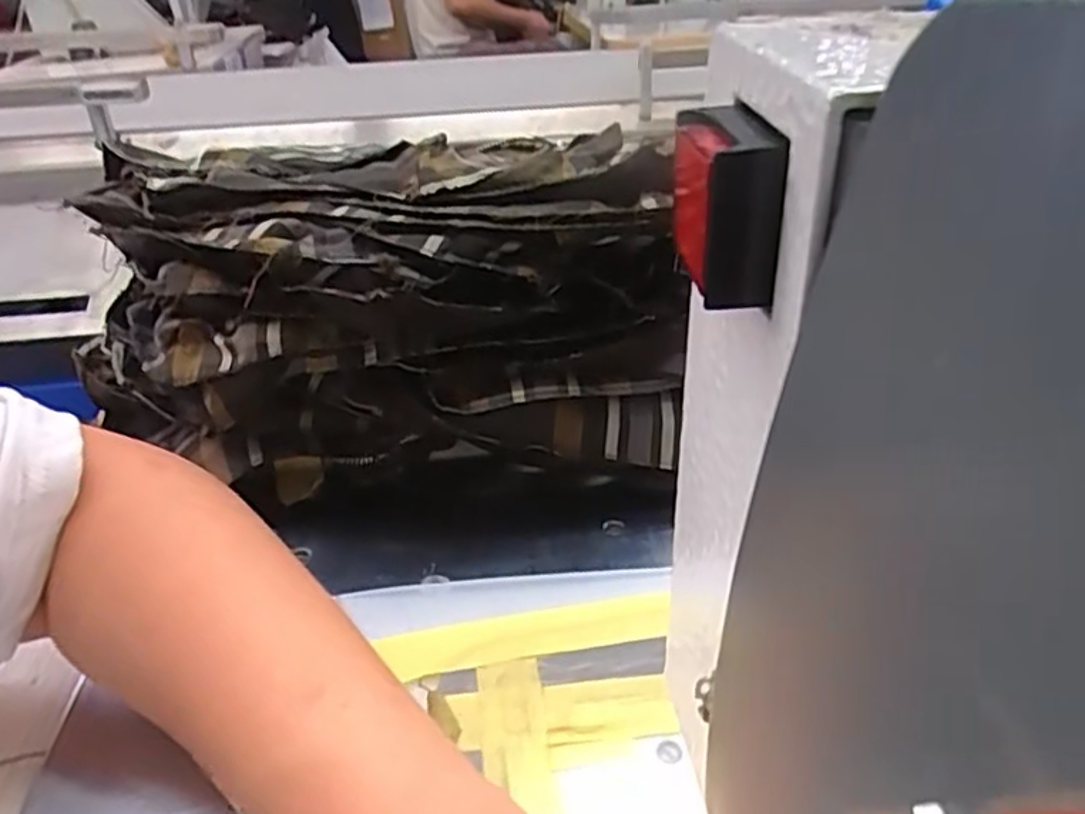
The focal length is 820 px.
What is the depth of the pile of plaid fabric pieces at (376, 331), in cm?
41.4
